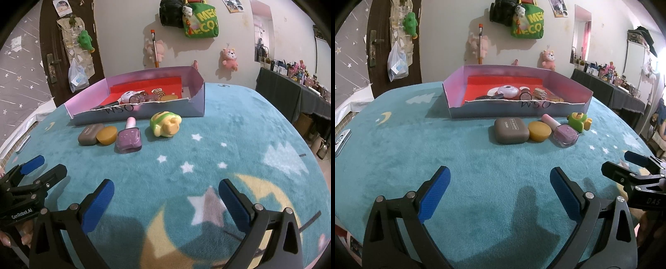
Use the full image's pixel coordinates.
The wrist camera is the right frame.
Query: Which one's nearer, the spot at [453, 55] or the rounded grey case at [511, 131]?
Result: The rounded grey case at [511, 131]
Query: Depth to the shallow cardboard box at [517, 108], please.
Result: 222 mm
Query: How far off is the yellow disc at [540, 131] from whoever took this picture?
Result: 183 mm
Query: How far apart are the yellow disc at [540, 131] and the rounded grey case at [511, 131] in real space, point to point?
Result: 44 mm
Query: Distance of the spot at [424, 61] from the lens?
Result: 1067 mm
